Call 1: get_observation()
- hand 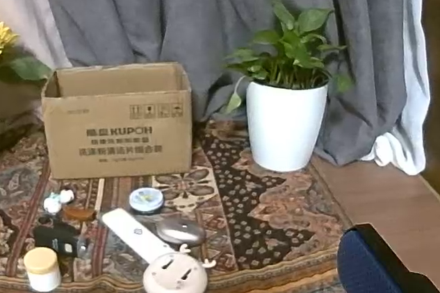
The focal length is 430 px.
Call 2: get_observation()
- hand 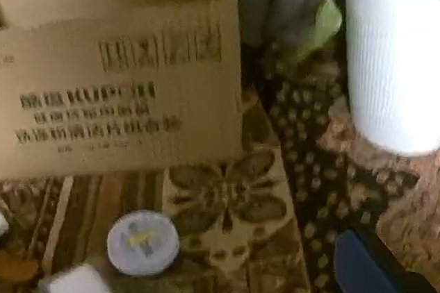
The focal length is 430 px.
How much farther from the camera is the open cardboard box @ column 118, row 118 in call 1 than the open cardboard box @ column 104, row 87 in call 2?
34.1 centimetres
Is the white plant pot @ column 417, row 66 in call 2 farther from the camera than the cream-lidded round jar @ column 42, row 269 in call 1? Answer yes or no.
no
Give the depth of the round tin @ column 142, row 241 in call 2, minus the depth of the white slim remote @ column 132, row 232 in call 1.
-26.4 centimetres
